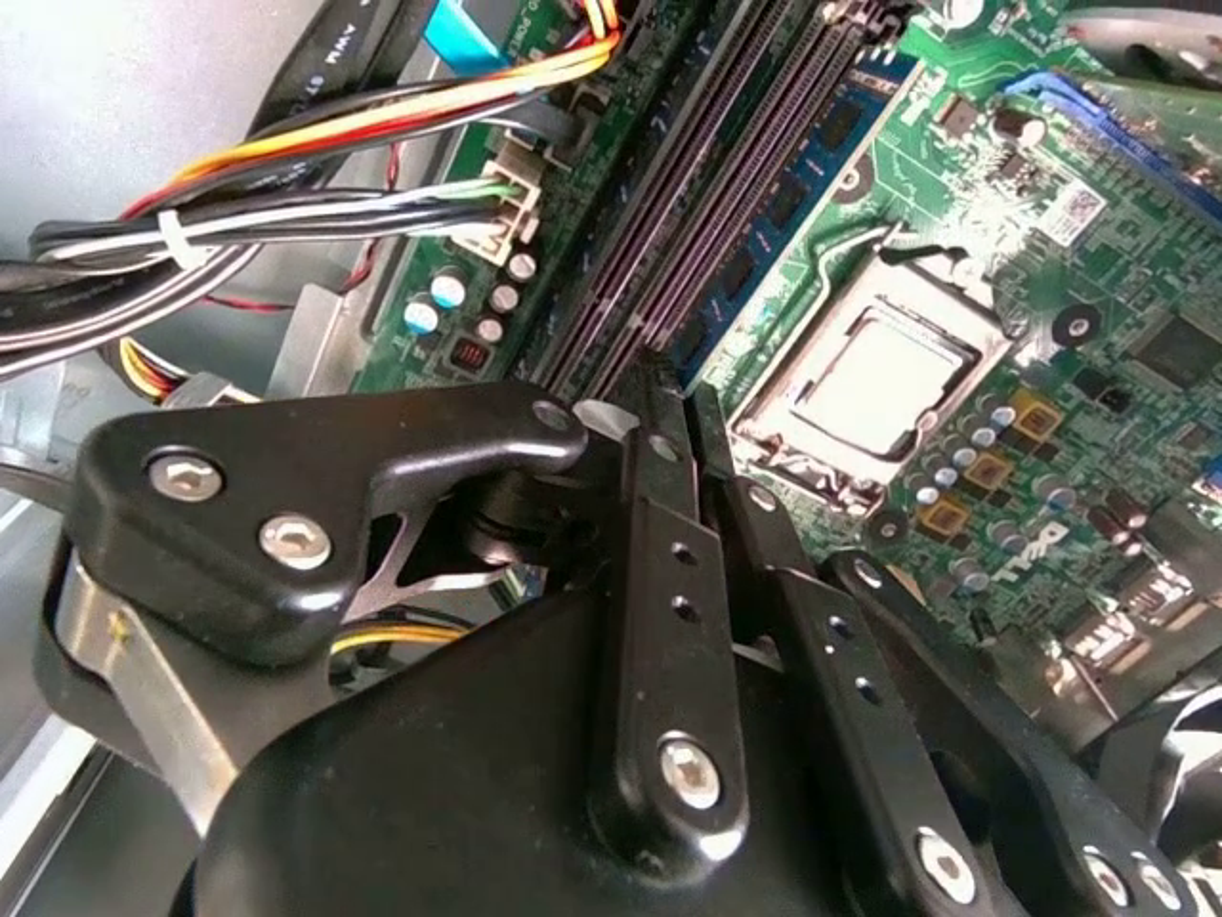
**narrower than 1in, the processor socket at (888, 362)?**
No

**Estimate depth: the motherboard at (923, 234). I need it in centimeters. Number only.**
17.8

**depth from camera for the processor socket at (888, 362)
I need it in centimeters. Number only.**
19.1

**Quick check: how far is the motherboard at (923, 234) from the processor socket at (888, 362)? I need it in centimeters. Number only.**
3.2

